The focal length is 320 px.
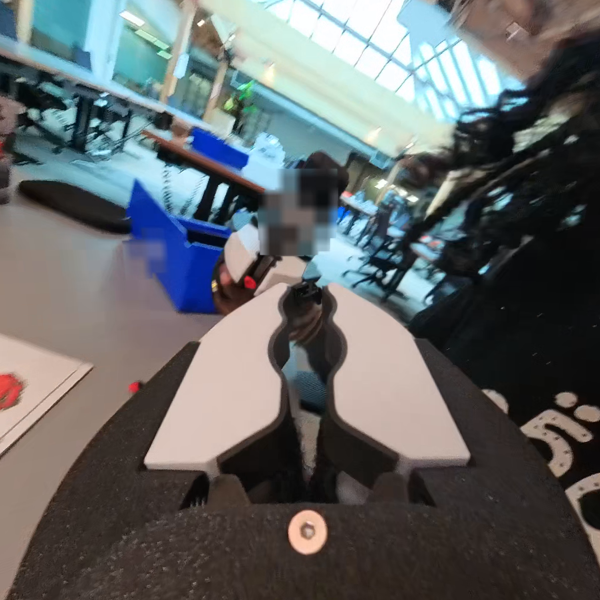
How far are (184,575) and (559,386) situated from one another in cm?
26.1

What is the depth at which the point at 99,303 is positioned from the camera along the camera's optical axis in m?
0.383

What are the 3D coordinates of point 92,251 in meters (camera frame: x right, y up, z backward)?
(-0.302, 0.069, -0.483)

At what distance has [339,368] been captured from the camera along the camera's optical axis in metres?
0.087

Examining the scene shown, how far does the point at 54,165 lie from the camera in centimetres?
288.9

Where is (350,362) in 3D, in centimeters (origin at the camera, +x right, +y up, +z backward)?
(1.4, -1.7, -8.6)

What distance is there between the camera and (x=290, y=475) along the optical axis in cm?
28.2

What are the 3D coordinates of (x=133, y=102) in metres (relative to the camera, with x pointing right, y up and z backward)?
(-1.780, 2.113, -3.589)

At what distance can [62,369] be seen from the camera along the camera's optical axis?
281mm

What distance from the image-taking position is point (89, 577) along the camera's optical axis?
0.148ft

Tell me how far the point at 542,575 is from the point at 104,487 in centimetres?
7.2

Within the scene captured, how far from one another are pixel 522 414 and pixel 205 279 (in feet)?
1.223

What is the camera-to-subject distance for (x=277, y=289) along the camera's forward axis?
4.72 inches

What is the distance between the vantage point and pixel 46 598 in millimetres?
47

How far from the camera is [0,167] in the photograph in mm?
473
